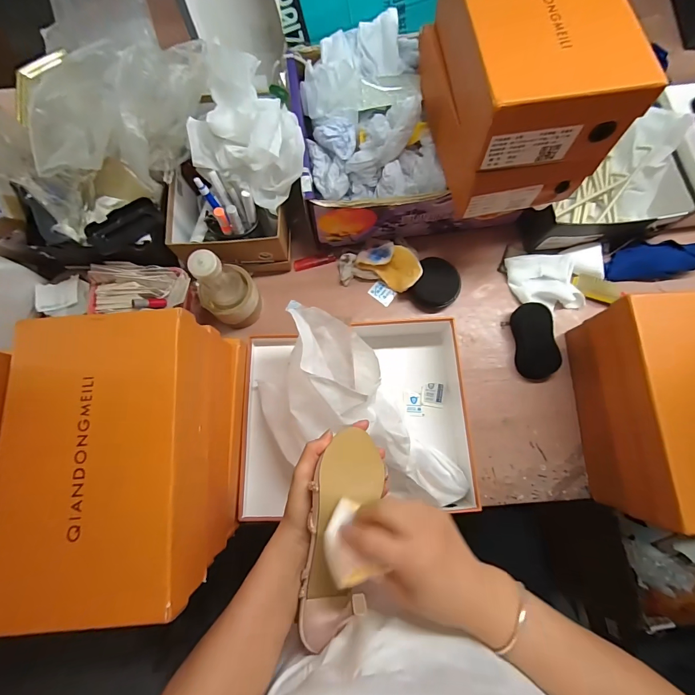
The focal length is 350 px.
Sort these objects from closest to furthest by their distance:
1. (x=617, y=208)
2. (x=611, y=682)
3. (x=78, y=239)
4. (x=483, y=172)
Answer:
(x=611, y=682) < (x=483, y=172) < (x=78, y=239) < (x=617, y=208)

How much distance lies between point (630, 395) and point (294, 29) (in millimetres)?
757

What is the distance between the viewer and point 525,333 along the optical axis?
616 mm

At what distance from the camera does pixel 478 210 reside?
1.659ft

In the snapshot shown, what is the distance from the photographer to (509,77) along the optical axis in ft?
1.191

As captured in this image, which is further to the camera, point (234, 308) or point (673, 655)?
point (673, 655)

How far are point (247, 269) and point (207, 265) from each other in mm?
169

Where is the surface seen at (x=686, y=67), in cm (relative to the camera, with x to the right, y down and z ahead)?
(71.2, -58.9, 73.5)

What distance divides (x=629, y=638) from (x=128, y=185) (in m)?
1.646

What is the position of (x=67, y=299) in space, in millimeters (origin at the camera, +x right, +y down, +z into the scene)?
(-488, -83, 608)

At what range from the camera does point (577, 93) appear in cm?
34.0

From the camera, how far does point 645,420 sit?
1.442 feet

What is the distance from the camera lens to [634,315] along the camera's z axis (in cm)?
45.3

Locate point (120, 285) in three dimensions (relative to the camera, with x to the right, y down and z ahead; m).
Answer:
(-0.390, -0.107, 0.601)

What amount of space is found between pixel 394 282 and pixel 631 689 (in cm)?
54.7

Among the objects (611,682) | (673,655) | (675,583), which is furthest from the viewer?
(673,655)

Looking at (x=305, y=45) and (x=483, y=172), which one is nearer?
(x=483, y=172)

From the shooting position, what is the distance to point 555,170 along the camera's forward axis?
450 mm

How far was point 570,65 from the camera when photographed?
0.357 metres

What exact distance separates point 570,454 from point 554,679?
0.388 meters

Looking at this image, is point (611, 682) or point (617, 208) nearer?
point (611, 682)

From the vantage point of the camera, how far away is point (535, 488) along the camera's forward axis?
22.39 inches

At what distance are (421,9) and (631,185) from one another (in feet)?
1.556
